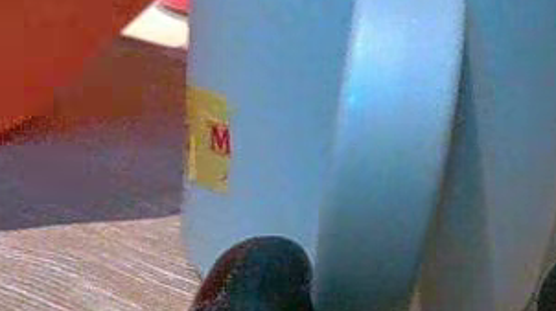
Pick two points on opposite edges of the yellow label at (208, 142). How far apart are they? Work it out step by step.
Physical size ~ 1.7 cm
Edge pixels: (208, 91), (208, 188)
Size in pixels = 188 - 91 = 97 px
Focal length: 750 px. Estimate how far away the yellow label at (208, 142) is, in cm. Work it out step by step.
Distance from the camera = focal length * physical size / size in pixels = 750 * 1.7 / 97 = 13.1 cm
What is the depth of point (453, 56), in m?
0.084
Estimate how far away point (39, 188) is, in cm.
16.9
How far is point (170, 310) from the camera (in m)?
0.134
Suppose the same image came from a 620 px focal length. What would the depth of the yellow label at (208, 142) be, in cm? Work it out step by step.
Distance from the camera = focal length * physical size / size in pixels = 620 * 1.7 / 97 = 10.9 cm
